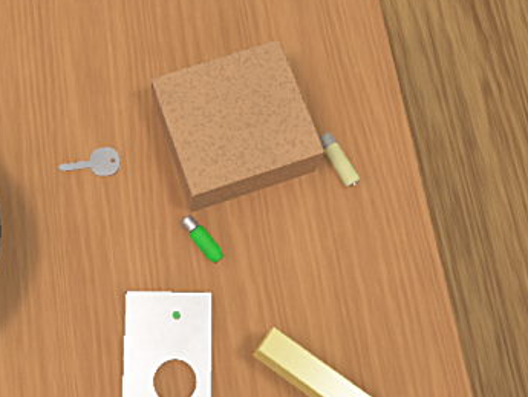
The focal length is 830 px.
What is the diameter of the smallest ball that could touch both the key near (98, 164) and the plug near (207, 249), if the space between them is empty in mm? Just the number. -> 75
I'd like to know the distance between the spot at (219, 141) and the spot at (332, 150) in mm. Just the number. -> 111
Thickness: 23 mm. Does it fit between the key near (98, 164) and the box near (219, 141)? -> yes
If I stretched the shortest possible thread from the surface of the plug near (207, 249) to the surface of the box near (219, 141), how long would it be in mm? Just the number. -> 4
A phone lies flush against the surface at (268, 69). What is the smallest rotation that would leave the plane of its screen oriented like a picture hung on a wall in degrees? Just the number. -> 90
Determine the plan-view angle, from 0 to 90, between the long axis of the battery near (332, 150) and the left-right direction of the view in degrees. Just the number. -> 59
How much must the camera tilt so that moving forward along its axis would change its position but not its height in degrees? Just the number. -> 75
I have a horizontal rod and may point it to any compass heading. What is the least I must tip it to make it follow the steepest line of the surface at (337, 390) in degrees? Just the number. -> 0
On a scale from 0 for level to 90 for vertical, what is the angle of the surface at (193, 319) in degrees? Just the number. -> 0
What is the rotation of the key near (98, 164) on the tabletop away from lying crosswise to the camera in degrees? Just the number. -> 9
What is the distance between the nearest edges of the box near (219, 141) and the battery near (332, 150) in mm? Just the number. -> 11
